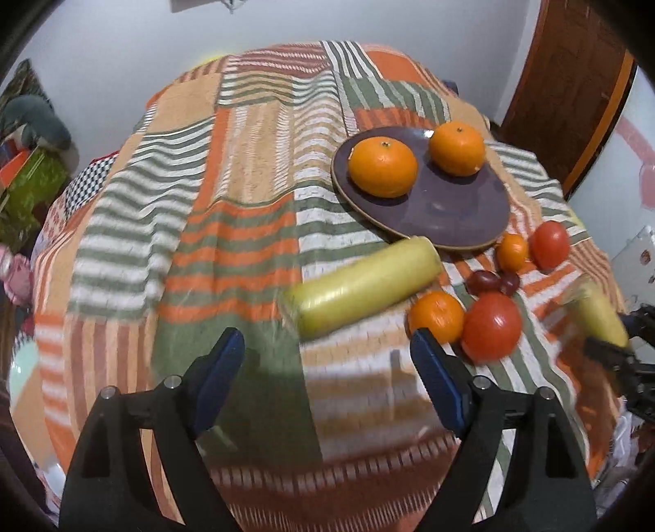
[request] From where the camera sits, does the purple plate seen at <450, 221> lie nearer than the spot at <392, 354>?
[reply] No
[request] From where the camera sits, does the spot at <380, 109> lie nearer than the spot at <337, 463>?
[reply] No
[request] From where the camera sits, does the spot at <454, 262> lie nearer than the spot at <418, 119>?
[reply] Yes
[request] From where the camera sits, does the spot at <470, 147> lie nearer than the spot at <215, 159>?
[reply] Yes
